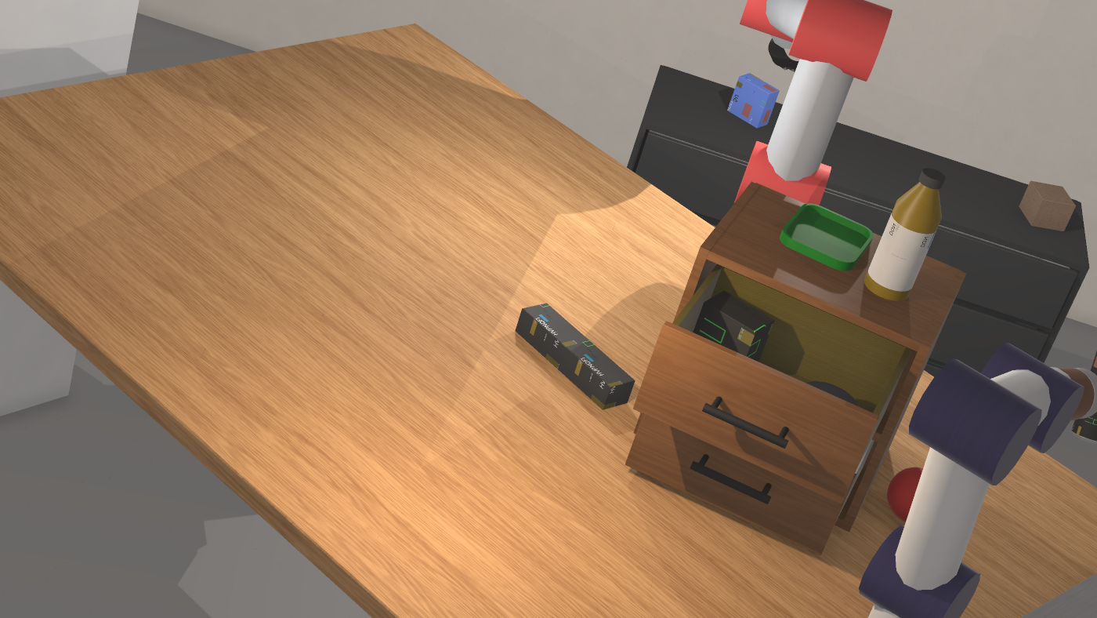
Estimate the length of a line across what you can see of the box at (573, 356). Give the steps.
Physical size ~ 5.8 cm
Endpoints: (561, 371), (588, 339)
Apparent size = sqrt((588 - 561)**2 + (371 - 339)**2) = 42 px
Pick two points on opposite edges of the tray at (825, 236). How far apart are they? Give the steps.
Physical size ~ 10.5 cm
Endpoints: (790, 220), (863, 253)
Apparent size = sqrt((863 - 790)**2 + (253 - 220)**2) = 80 px
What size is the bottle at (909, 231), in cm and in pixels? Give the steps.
Physical size ~ 17.7 cm
Endpoints: (882, 296), (935, 170)
Apparent size = sqrt((935 - 882)**2 + (296 - 170)**2) = 137 px
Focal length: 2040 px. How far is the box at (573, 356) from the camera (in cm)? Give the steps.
Distance = focal length * physical size / apparent size = 2040 * 5.8 / 42 = 281.7 cm
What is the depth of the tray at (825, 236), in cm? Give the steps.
Distance = focal length * physical size / apparent size = 2040 * 10.5 / 80 = 267.8 cm
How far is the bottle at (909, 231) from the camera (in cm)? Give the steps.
Distance = focal length * physical size / apparent size = 2040 * 17.7 / 137 = 263.6 cm
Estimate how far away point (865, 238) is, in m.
2.711
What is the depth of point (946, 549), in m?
2.207
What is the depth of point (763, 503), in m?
2.575
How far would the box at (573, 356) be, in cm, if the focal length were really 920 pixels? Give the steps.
Distance = focal length * physical size / apparent size = 920 * 5.8 / 42 = 127.0 cm
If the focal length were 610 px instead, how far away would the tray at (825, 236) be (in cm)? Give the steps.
Distance = focal length * physical size / apparent size = 610 * 10.5 / 80 = 80.1 cm
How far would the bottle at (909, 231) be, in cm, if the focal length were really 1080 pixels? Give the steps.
Distance = focal length * physical size / apparent size = 1080 * 17.7 / 137 = 139.5 cm
